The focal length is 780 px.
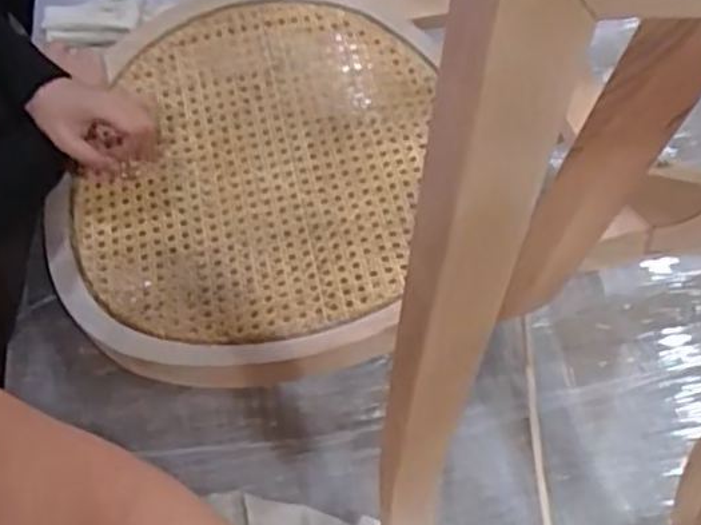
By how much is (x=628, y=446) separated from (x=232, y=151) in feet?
1.533

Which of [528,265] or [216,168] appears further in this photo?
[216,168]

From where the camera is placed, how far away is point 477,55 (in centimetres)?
20.7

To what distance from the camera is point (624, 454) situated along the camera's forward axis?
691 millimetres

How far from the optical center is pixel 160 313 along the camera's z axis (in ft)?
2.273

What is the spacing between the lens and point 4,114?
2.354ft

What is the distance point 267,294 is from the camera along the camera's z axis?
0.684 metres

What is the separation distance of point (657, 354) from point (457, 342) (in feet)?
1.618

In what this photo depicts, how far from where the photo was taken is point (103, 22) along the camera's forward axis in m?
0.913

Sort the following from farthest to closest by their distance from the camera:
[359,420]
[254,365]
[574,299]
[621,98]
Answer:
[574,299], [359,420], [254,365], [621,98]

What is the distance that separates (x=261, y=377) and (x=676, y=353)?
402mm

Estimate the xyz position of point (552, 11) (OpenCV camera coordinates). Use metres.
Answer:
(0.049, -0.060, 0.188)

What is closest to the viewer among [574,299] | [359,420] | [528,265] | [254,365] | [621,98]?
[621,98]

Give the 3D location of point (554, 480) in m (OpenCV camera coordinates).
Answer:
(0.177, 0.189, 0.672)

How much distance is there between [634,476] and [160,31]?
0.651 m

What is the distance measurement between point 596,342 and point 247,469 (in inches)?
13.64

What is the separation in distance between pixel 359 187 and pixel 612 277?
0.271m

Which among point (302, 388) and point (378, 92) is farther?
point (378, 92)

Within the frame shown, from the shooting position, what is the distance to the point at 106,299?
71.5 cm

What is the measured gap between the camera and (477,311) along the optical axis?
0.310 metres

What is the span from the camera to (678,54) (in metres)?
0.334

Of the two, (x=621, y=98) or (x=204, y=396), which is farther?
(x=204, y=396)

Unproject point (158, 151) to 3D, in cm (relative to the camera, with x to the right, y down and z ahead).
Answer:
(-19.0, -11.0, 79.0)
